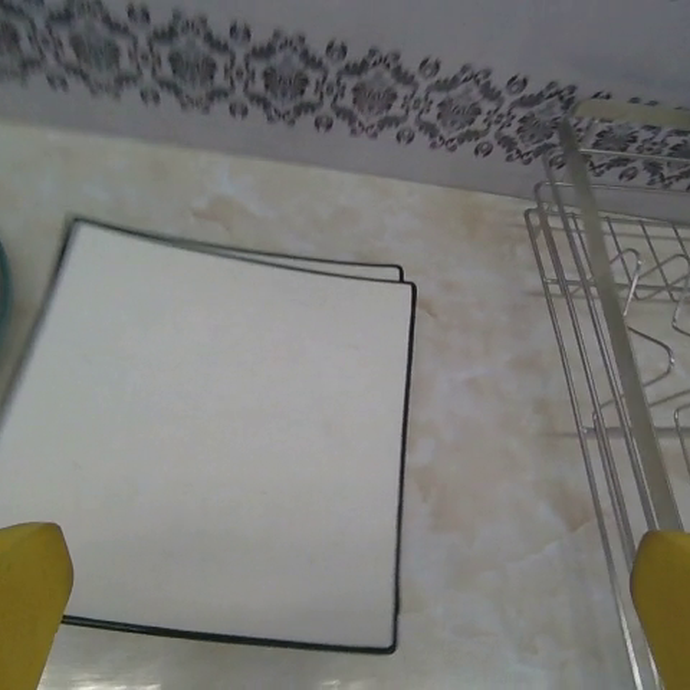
Operator: Measuring the gap starting at the white-backed squares and ending at the gripper, which direction would the ruler point, from the camera's view, left or right?
Robot: Right.
Operator: If this photo were cut into a left photo and a right photo, which one, left or right, would the white-backed squares mostly be missing from?
Robot: Right.
